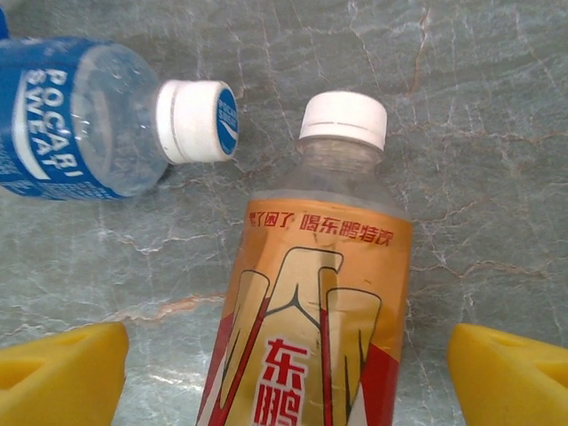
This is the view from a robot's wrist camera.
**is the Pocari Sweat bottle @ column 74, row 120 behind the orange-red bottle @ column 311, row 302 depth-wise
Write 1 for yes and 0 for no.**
1

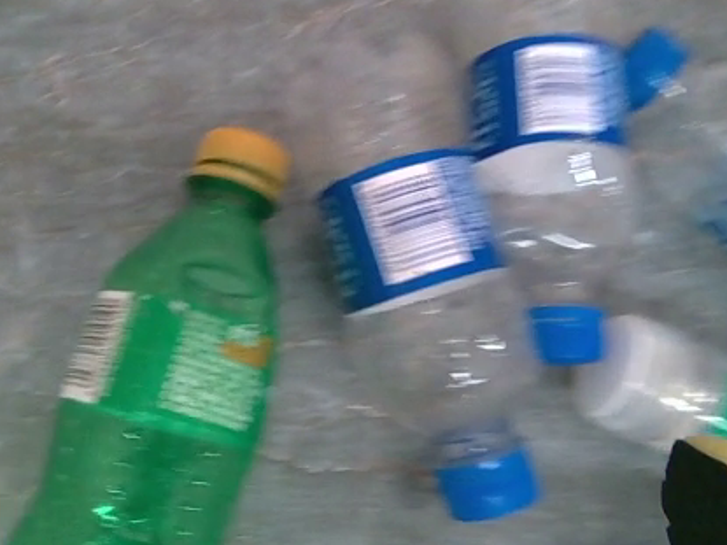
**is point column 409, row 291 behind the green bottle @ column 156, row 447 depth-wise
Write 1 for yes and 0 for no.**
1

